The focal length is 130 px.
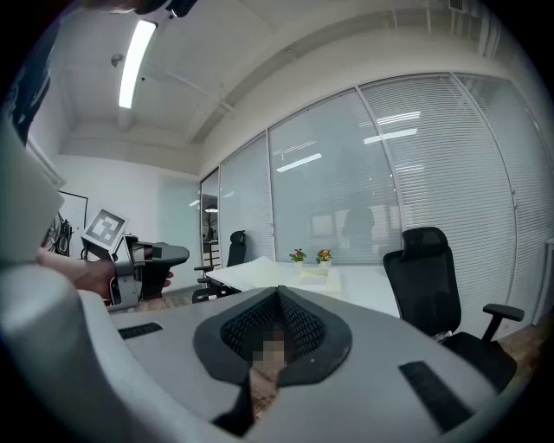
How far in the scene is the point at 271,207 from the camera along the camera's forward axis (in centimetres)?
133.3

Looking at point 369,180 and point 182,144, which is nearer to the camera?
point 369,180

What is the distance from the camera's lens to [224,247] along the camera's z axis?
6.154 ft

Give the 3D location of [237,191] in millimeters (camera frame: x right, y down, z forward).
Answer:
(-560, -405, 1723)

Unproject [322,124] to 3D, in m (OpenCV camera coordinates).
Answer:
(0.409, -0.905, 1.021)

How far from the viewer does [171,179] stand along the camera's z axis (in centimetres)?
220.5

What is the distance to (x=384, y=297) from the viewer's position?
37.9 cm

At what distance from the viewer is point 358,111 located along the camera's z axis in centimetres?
81.8

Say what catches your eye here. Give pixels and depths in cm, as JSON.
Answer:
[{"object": "case", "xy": [316, 272], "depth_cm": 74.7}]

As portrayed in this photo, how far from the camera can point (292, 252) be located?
1.181 metres

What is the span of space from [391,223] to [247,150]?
5.986 feet

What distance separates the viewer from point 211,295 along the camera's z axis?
1.226m

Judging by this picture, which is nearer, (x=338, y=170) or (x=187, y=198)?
(x=338, y=170)

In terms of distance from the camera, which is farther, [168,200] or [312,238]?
[168,200]

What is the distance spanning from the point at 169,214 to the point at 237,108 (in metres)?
2.410

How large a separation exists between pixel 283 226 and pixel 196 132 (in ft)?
10.020

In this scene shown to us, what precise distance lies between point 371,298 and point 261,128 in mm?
1965

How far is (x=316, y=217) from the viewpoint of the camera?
1.058 m
